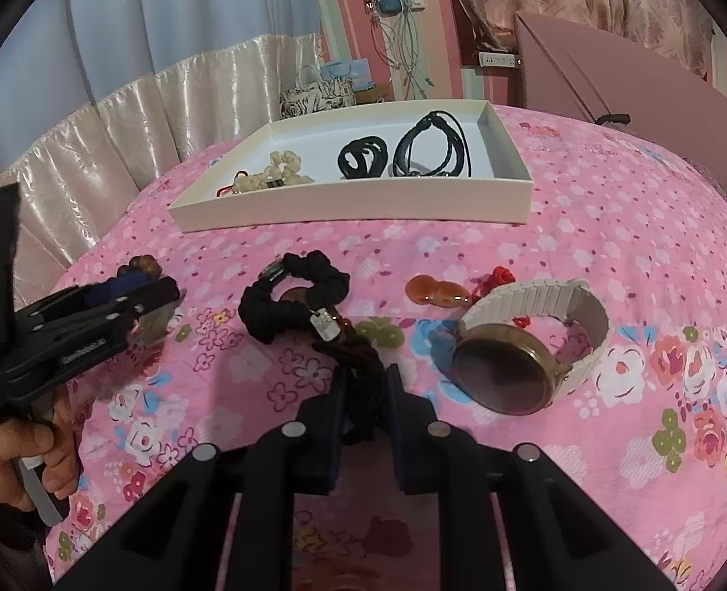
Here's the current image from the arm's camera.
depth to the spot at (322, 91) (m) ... 0.74
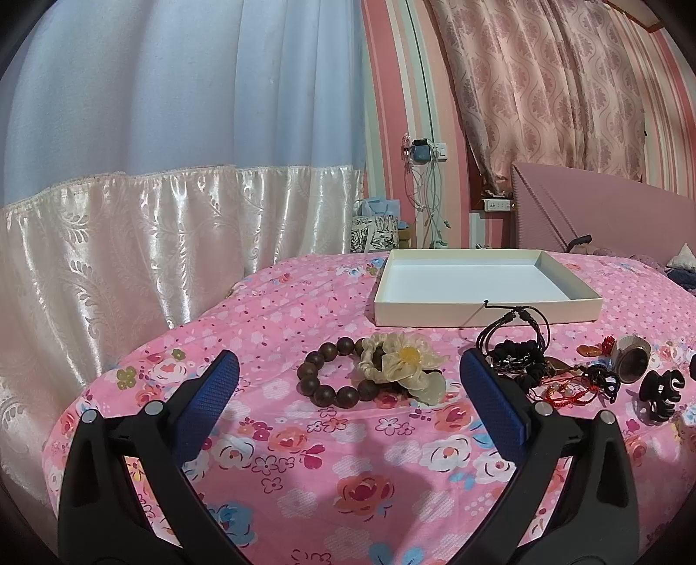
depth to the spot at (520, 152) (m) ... 1.06
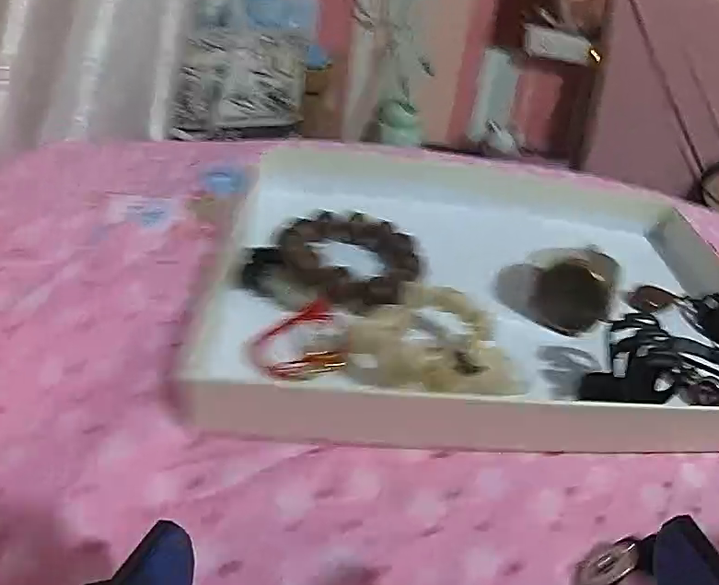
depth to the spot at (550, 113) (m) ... 1.25
